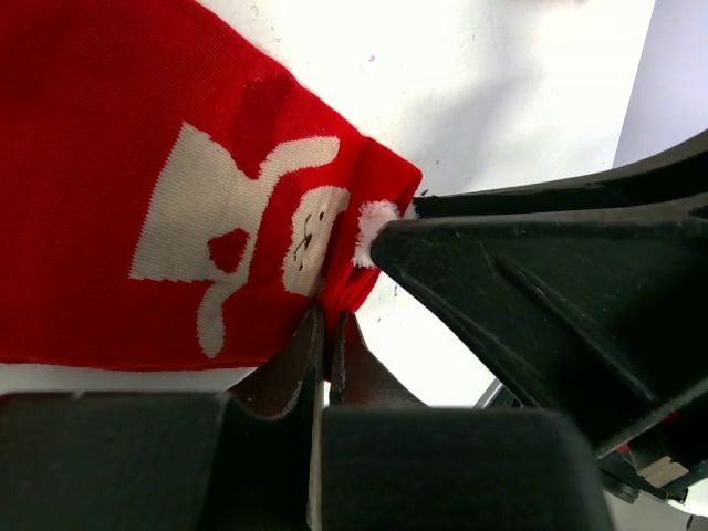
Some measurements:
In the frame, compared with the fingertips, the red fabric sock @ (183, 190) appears higher.
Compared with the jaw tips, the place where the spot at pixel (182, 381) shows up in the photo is lower.
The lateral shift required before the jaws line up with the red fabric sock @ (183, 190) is 32 mm to the left.
